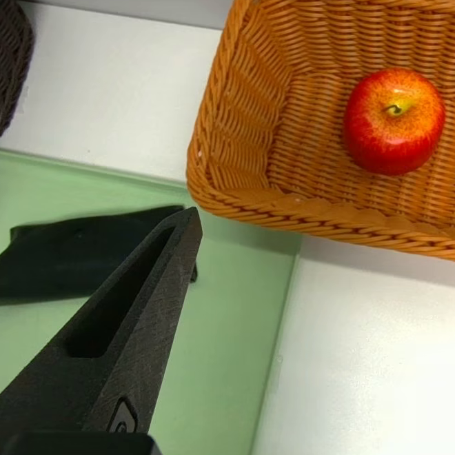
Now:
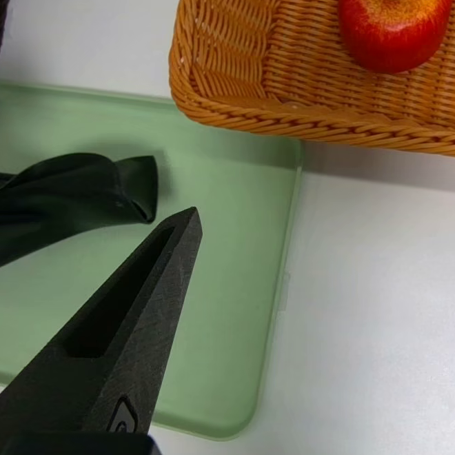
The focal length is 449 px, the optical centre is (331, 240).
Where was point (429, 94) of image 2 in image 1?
[419, 194]
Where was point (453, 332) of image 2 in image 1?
[439, 419]
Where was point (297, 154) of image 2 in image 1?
[295, 241]
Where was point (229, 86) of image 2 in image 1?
[238, 178]
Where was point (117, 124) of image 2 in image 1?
[121, 201]
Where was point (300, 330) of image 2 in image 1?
[290, 413]
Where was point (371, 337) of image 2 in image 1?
[360, 422]
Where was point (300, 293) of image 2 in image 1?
[291, 376]
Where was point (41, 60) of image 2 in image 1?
[50, 135]
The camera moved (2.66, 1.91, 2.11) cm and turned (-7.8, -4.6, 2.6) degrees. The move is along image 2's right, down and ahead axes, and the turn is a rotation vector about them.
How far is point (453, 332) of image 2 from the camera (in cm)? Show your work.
Same point in image 1: (439, 419)
Lens distortion: small
Corrected for the turn = (439, 419) rotated by (7.8, 4.6, -2.6) degrees = (479, 349)
Disparity in x = 479 − 453 = 26 px
Pixels from centre = 479 − 331 = 148 px
Depth = (focal length × move right − pixels from centre × move ahead) / disparity = (449 × 2.66 − 148 × 2.11) / 26 = (1194.34 − 312.28) / 26 = 882.06 / 26 = 33.9 cm
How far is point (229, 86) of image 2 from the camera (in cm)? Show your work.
Same point in image 1: (238, 178)
Lens distortion: small
Corrected for the turn = (238, 178) rotated by (7.8, 4.6, -2.6) degrees = (269, 119)
Disparity in x = 269 − 229 = 40 px
Pixels from centre = 269 − 331 = -62 px
Depth = (focal length × move right − pixels from centre × move ahead) / disparity = (449 × 2.66 − (-62) × 2.11) / 40 = (1194.34 − (-130.82)) / 40 = 1325.16 / 40 = 33.1 cm
